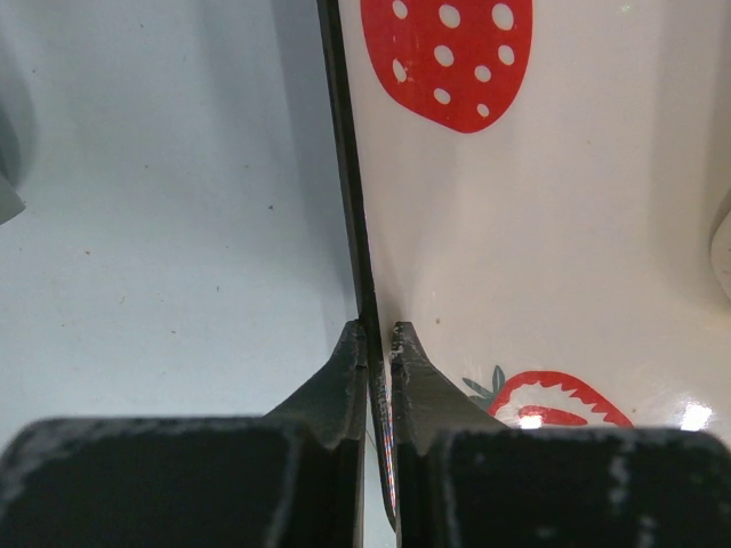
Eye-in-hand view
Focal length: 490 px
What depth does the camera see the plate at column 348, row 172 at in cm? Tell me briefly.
That's 13.8 cm.
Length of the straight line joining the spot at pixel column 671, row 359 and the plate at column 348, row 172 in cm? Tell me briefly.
My estimate is 12.7 cm.
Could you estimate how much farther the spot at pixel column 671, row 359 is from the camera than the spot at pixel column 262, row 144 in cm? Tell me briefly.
Close to 2.3 cm.
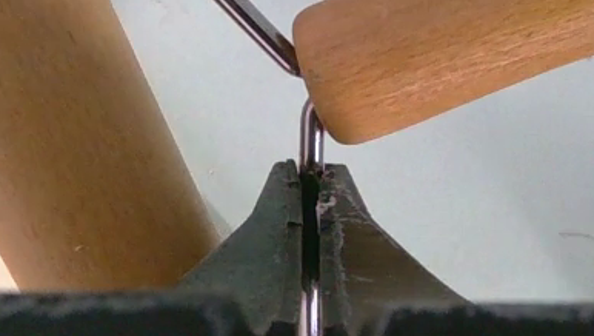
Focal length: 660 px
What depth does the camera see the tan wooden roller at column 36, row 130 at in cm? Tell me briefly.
That's 11.3 cm.
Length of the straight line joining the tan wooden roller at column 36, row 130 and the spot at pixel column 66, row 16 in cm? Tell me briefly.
My estimate is 2.0 cm.
